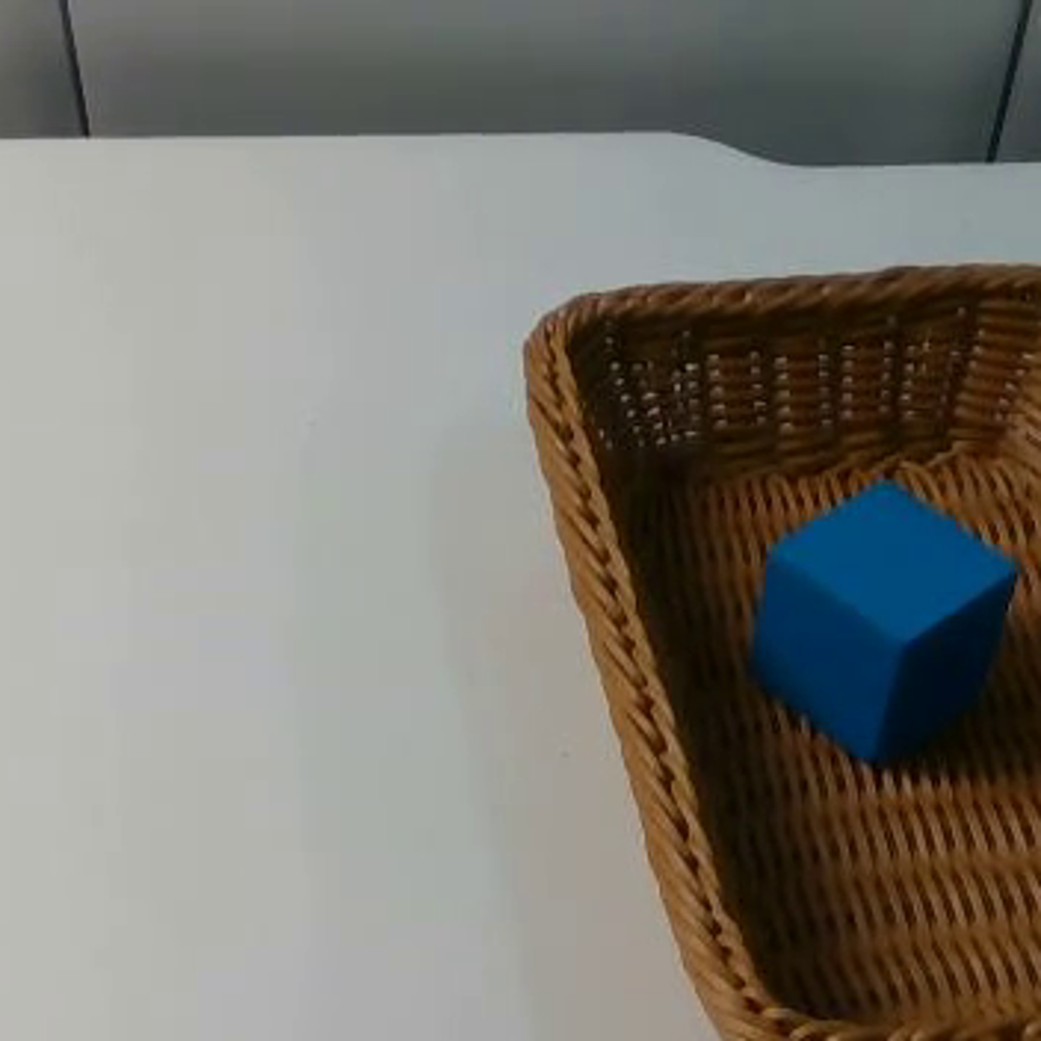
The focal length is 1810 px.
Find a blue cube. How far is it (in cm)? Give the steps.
Position in the image: (882, 598)
Edge pixels: (809, 720), (943, 519)
Size in pixels = sqrt((943 - 809)^2 + (720 - 519)^2) = 242 px
Physical size: about 6.9 cm
Depth = focal length * physical size / size in pixels = 1810 * 6.9 / 242 = 51.6 cm
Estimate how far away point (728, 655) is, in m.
0.55
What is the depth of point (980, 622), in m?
0.51
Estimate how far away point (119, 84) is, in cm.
79.3
